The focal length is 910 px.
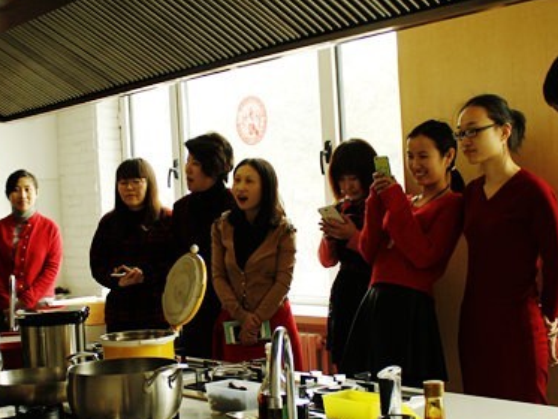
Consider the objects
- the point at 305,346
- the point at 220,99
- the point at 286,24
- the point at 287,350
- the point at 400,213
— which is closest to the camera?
the point at 287,350

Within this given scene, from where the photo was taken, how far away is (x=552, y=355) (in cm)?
335

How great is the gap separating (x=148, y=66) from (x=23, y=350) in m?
0.91

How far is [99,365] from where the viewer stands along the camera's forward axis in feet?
6.96

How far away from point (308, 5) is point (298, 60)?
3321 mm

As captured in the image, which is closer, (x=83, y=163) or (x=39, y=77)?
(x=39, y=77)

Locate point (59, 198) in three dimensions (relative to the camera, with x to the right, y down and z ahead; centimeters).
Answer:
(-174, -9, 707)

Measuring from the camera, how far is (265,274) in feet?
12.2

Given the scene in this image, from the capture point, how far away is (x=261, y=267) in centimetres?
371

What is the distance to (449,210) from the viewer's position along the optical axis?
340cm

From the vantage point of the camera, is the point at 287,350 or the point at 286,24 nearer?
the point at 287,350

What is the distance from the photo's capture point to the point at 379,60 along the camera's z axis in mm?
4996

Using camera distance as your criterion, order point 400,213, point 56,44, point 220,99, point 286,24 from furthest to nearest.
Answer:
point 220,99
point 400,213
point 56,44
point 286,24

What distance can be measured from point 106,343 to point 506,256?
4.82 feet

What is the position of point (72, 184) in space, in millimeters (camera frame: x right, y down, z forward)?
(-1609, -194, 6991)

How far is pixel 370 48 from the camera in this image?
505cm

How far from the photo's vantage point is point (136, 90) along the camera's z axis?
2.86 metres

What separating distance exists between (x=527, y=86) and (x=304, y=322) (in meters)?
1.86

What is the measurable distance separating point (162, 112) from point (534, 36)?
3.57 meters

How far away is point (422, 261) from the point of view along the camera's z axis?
11.1ft

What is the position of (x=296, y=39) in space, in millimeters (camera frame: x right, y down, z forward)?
(42, -424, 2312)

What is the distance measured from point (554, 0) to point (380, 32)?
5.19 ft

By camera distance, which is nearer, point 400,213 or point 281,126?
point 400,213
